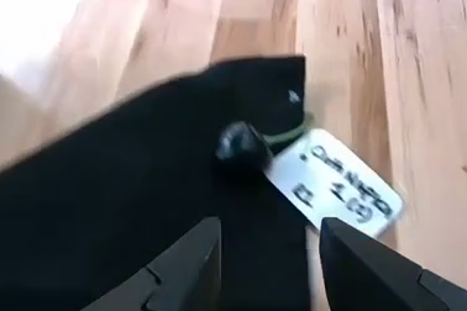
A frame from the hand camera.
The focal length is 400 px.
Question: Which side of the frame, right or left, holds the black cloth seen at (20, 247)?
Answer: left

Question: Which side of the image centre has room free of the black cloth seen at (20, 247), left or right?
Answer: right

